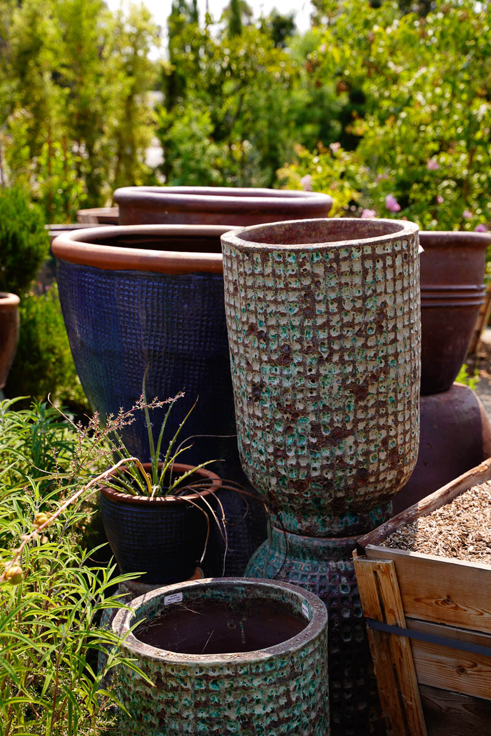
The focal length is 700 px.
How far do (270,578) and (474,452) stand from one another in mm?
1183

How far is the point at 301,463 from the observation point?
1.74 metres

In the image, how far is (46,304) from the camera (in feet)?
14.5

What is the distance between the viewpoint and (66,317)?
2.45m

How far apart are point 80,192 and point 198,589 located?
23.9 feet

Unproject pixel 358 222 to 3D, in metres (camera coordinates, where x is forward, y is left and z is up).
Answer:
(2.06, -0.33, 0.43)

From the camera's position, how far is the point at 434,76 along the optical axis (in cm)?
542

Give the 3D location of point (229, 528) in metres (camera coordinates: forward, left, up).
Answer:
(2.37, 0.05, -0.54)

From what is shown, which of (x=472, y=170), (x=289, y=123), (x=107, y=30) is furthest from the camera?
(x=289, y=123)

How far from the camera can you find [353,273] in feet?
5.31

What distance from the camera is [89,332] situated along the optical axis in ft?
7.42

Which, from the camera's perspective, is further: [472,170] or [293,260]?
[472,170]

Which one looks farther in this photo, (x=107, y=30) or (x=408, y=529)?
(x=107, y=30)

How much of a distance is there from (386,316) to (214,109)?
994 centimetres

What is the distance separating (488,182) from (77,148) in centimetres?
753

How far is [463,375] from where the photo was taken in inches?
167

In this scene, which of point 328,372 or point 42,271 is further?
point 42,271

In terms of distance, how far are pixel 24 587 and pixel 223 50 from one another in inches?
408

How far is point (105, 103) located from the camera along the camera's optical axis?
9930 mm

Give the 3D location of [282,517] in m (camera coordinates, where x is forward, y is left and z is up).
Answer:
(1.92, -0.10, -0.41)

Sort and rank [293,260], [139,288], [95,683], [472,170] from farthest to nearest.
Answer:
[472,170]
[139,288]
[293,260]
[95,683]

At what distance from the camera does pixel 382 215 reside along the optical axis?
5.71 meters

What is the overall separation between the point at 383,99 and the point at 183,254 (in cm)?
447
